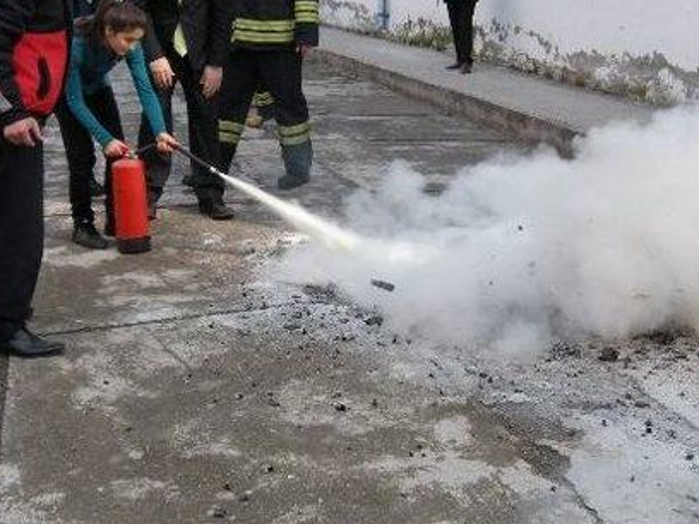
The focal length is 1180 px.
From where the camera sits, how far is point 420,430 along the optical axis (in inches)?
148

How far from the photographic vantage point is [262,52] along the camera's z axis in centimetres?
696

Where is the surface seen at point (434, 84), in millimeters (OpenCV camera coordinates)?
(872, -1822, 12091)

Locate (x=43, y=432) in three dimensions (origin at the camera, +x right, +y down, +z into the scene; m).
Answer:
(-0.98, 0.55, 3.79)

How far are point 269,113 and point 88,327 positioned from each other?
4985mm

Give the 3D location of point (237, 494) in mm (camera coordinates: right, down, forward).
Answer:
(-316, 654, 3326)

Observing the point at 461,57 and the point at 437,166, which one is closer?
the point at 437,166

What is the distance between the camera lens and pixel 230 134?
6.95 m

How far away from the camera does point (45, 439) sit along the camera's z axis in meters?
3.74

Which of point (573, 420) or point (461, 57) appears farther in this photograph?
point (461, 57)

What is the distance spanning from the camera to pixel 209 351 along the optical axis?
4.52 m

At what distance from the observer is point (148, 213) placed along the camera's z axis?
646 cm

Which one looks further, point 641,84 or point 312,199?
point 641,84

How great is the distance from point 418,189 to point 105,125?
2.20m

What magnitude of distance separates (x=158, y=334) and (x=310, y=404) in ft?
3.32

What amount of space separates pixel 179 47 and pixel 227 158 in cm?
73

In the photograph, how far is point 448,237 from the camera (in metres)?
5.80

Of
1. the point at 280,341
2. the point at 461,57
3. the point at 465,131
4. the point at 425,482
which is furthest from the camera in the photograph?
the point at 461,57

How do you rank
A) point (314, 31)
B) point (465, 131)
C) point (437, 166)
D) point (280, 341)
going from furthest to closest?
point (465, 131)
point (437, 166)
point (314, 31)
point (280, 341)

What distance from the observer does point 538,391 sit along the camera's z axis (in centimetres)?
405

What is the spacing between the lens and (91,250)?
19.9 feet

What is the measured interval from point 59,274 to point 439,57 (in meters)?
10.2

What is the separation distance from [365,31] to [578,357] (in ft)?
53.6
